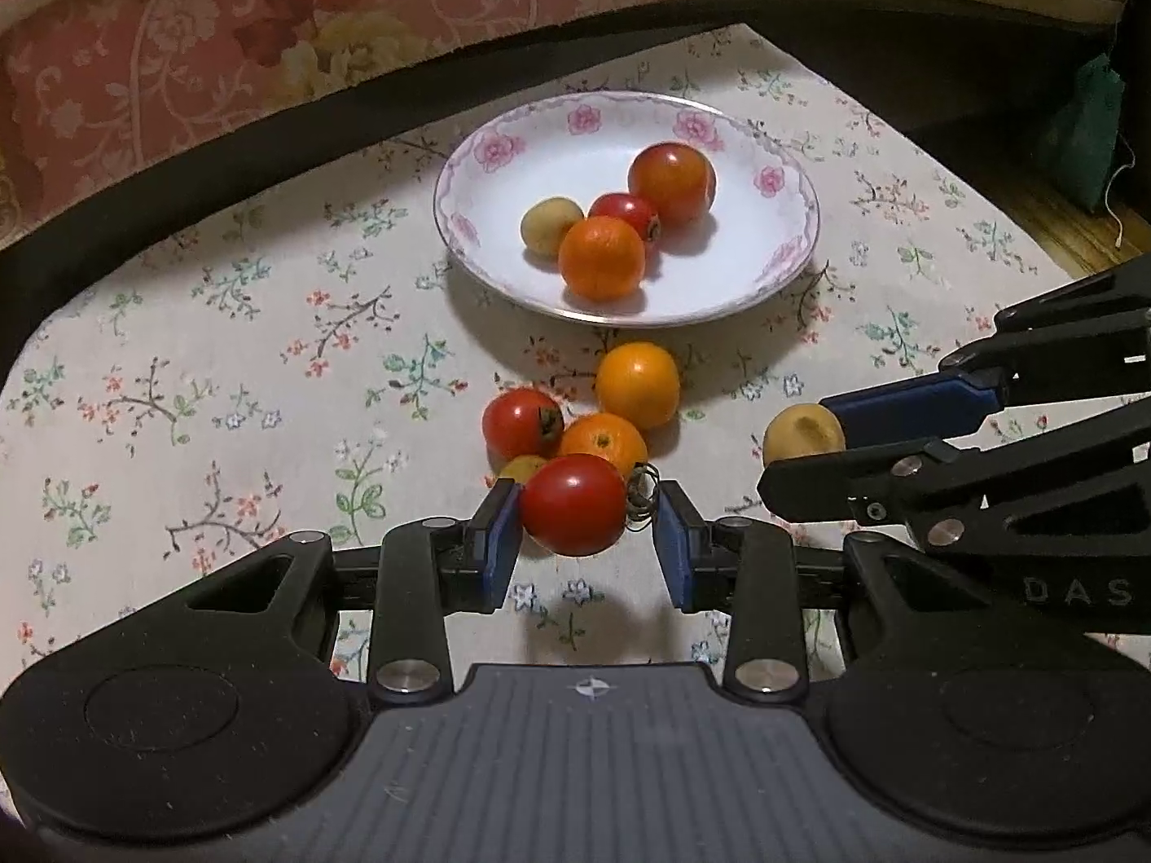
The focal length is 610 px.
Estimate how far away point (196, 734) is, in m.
0.041
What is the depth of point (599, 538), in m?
0.144
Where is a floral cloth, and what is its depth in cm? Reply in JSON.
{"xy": [296, 360], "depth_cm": 24.9}
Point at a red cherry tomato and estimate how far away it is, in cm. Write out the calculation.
Position in the image: (622, 206)
Edge pixels: (598, 197), (661, 229)
Size in pixels = √((661 − 598)² + (229 − 197)²) = 71 px
Real size ≈ 3.2 cm
Depth = focal length × real size / size in pixels = 610 × 3.2 / 71 = 27.5 cm
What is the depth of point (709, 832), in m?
0.037
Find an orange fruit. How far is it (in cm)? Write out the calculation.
Position in the image: (635, 382)
Edge pixels: (595, 385), (679, 385)
Size in pixels = 679 − 595 = 84 px
Real size ≈ 3.1 cm
Depth = focal length × real size / size in pixels = 610 × 3.1 / 84 = 22.5 cm
